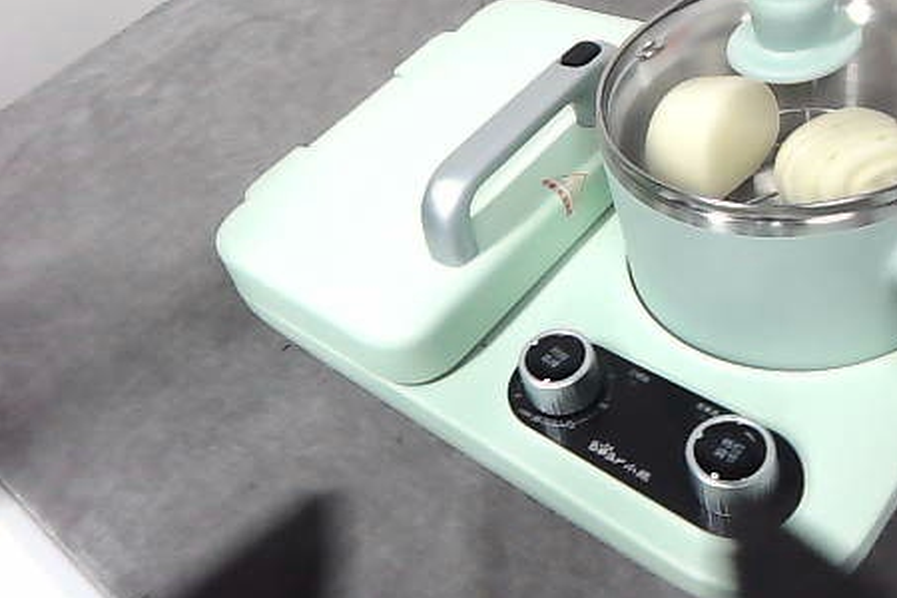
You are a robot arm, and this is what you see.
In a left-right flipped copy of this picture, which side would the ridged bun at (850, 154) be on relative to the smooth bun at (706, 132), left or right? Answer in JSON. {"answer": "left"}
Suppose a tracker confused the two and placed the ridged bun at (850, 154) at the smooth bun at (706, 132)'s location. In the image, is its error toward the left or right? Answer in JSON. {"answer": "left"}
